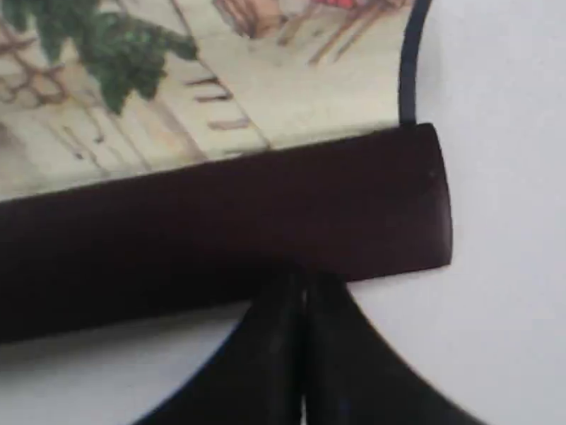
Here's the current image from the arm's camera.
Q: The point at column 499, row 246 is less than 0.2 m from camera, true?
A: yes
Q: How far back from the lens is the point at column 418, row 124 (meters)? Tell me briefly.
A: 0.128 m or so.
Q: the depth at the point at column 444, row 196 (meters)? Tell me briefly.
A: 0.126 m from the camera.
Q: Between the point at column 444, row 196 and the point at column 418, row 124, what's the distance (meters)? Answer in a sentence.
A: They're about 0.016 m apart.
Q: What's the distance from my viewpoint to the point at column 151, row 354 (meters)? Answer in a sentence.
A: That's 0.120 m.
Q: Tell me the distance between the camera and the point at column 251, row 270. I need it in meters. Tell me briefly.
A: Roughly 0.121 m.
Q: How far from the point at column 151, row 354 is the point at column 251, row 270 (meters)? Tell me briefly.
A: Somewhere around 0.024 m.
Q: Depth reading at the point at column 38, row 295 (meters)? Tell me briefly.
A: Around 0.117 m.
